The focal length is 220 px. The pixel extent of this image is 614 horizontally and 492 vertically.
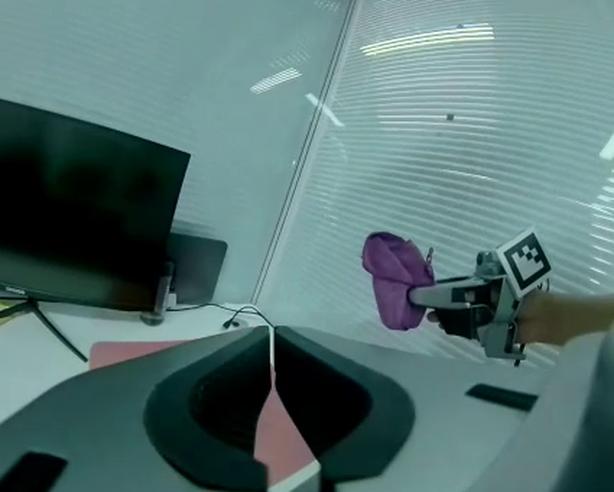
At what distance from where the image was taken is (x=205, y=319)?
0.65 meters

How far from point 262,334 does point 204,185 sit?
62.8 centimetres

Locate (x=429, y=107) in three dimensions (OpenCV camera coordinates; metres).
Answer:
(0.377, -0.392, 0.537)

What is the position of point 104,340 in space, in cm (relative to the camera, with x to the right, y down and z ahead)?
(-45.7, 24.0, 36.5)

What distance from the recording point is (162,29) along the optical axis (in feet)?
1.09

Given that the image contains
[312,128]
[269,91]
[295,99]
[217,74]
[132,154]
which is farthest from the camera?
[312,128]

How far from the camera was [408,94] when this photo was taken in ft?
1.91

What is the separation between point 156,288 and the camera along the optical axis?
413mm

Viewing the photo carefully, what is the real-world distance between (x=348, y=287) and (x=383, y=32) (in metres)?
1.00

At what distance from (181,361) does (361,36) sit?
1.19 meters

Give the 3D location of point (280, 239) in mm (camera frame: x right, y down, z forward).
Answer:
(-104, -25, 874)

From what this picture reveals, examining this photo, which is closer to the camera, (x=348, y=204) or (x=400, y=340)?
(x=400, y=340)

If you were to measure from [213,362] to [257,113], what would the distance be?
761 millimetres

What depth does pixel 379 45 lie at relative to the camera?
25.63 inches

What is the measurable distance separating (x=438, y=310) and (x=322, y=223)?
1.750 ft

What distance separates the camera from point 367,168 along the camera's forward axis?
2.203ft

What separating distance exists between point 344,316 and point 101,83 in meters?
0.94

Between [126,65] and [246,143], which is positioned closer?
[126,65]

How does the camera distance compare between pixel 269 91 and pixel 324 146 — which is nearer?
pixel 269 91

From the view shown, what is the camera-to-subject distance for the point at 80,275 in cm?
29.2

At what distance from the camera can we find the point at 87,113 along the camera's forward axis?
11.96 inches

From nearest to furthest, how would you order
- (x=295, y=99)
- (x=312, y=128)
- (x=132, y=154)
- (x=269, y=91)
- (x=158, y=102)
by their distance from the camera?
(x=132, y=154)
(x=158, y=102)
(x=269, y=91)
(x=295, y=99)
(x=312, y=128)

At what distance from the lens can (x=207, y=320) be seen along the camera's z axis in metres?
0.65
